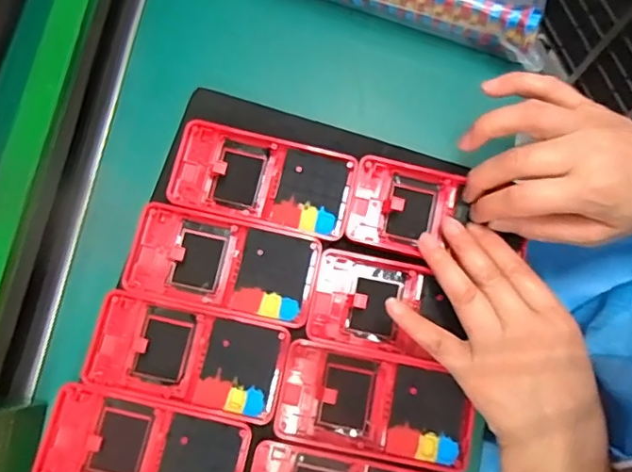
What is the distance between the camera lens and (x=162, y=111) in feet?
1.442

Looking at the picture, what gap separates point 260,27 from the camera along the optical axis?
0.432 meters

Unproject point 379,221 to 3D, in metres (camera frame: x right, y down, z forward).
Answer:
(0.044, -0.010, 0.377)

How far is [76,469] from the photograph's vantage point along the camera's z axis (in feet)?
1.104

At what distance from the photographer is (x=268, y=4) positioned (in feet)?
1.409

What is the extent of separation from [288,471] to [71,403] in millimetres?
143

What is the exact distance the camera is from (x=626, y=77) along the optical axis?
2.890 ft

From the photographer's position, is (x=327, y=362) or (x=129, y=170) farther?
(x=129, y=170)

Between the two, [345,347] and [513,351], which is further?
[345,347]

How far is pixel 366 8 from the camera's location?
1.380ft

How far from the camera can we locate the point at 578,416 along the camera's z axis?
0.315 meters

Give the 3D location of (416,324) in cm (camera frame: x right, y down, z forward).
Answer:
(6.0, 5.3, 32.7)

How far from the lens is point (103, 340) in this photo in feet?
1.168

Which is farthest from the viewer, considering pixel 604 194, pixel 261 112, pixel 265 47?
pixel 265 47

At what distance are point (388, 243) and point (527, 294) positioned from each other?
0.306ft

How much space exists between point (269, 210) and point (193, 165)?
0.064 meters

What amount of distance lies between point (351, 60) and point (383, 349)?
22.7cm

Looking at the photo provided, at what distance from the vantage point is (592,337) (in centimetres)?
36.0

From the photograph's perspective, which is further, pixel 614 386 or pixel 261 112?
pixel 261 112

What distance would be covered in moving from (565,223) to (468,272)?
67mm

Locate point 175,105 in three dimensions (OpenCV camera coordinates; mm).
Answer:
(-115, -107, 444)

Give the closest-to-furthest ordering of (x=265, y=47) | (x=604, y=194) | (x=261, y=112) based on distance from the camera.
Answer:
(x=604, y=194)
(x=261, y=112)
(x=265, y=47)
